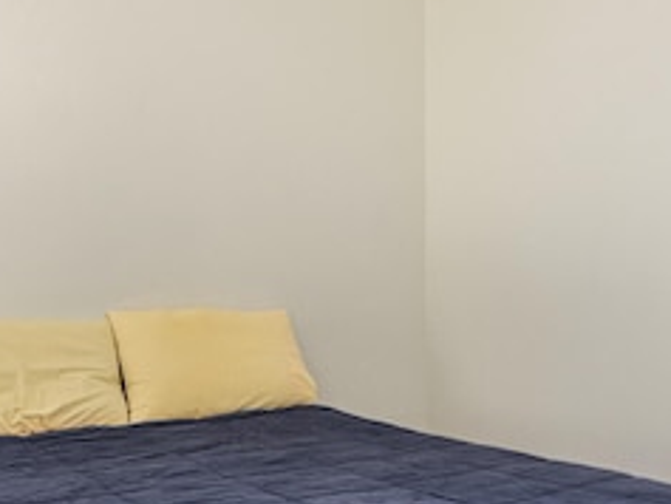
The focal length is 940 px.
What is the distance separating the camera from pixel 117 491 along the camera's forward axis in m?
2.19

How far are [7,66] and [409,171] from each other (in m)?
1.67

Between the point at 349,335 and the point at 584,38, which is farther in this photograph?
the point at 349,335

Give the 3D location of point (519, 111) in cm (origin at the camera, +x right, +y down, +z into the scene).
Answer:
(71, -54, 362)

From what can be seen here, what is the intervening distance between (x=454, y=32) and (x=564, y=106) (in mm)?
771

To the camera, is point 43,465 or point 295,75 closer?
point 43,465

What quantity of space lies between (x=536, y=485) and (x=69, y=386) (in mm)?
1628

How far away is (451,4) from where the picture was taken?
4007 mm

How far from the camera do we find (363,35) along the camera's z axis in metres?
4.00

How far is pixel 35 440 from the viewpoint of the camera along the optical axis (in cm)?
283

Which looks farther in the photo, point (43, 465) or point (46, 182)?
point (46, 182)

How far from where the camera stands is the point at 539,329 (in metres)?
3.51

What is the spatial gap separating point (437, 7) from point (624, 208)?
1401 mm

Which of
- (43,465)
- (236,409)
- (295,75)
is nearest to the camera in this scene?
(43,465)

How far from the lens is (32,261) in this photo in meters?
3.32

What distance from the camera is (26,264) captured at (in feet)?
10.8

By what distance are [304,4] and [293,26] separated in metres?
0.11

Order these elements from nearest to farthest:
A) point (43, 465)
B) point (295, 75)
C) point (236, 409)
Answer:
point (43, 465) → point (236, 409) → point (295, 75)

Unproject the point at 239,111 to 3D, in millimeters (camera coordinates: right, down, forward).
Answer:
(-370, -543, 3721)

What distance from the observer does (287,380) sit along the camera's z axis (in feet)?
11.0

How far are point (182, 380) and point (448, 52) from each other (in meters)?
1.82

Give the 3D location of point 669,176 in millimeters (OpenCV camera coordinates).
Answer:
(1081, -241, 3009)

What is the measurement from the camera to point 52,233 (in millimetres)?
3357
